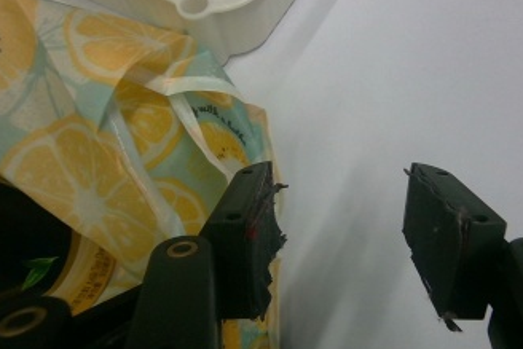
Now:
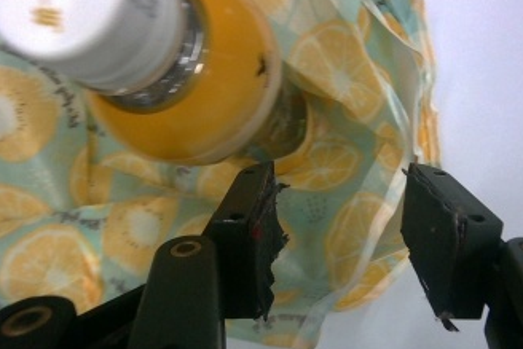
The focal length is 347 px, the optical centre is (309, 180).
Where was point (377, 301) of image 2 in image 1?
out of view
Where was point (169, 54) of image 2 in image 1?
out of view
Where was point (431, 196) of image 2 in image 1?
on the gripper
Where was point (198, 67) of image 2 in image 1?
out of view
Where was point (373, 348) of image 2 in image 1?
out of view
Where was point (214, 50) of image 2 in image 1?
out of view
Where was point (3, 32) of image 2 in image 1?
out of view
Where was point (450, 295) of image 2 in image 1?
on the gripper
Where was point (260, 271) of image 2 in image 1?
on the gripper
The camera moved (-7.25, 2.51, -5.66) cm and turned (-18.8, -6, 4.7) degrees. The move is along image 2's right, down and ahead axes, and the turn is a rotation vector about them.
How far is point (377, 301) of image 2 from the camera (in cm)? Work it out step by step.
In image 1: out of view, so can't triangulate
Depth by eye ≈ 21.8 cm
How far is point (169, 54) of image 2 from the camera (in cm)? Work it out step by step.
In image 1: out of view, so can't triangulate
Depth by eye ≈ 7.8 cm
